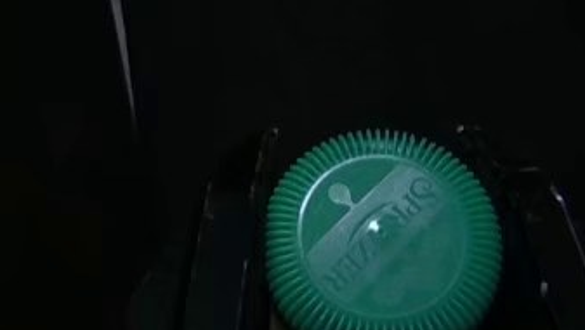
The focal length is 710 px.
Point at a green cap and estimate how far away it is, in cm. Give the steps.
Location: (384, 240)
Edges: (268, 251), (500, 251)
Span in pixels = 500 - 268 = 232 px
Physical span ≈ 2.6 cm
Distance = focal length · physical span / span in pixels = 710 · 2.6 / 232 = 8.0 cm
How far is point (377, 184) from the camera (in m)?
0.083
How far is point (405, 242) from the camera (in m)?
0.078
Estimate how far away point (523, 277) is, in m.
0.078
